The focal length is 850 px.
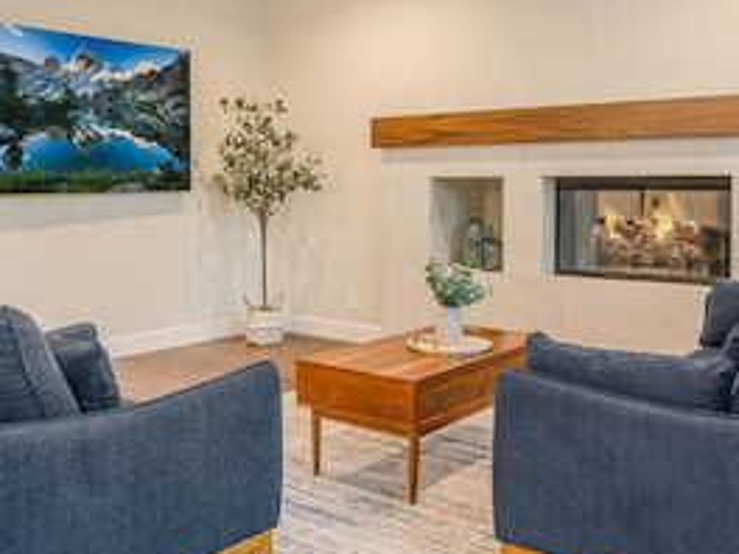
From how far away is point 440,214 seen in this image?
580 centimetres

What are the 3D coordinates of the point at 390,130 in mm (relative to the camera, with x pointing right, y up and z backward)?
(144, 1027, -5764)

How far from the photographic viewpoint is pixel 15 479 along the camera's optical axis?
178 centimetres

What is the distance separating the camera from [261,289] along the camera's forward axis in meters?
6.68

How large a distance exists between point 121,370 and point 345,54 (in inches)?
108

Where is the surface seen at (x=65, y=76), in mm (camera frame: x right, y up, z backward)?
(-1881, 1249, -5119)

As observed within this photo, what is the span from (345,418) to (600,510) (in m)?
1.37

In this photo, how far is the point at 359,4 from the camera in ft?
19.8

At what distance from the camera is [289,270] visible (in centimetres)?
666

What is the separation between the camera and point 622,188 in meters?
5.15

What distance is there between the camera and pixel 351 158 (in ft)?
20.5

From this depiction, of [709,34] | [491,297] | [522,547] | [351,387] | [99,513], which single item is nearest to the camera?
[99,513]

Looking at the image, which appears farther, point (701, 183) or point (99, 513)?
point (701, 183)

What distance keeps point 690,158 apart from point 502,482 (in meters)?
2.95

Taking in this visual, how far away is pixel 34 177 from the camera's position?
5085 mm

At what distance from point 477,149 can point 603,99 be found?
85 centimetres

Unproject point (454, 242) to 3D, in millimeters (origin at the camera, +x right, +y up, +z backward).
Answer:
(599, 266, -5973)

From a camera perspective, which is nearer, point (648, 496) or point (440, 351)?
point (648, 496)

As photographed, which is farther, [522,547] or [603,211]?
[603,211]

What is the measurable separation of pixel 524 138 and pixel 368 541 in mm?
2980

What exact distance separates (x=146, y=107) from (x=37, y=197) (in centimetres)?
96

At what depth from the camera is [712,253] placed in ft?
15.8

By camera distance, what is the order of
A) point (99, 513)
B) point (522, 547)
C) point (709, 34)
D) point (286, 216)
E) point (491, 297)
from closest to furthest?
point (99, 513) → point (522, 547) → point (709, 34) → point (491, 297) → point (286, 216)
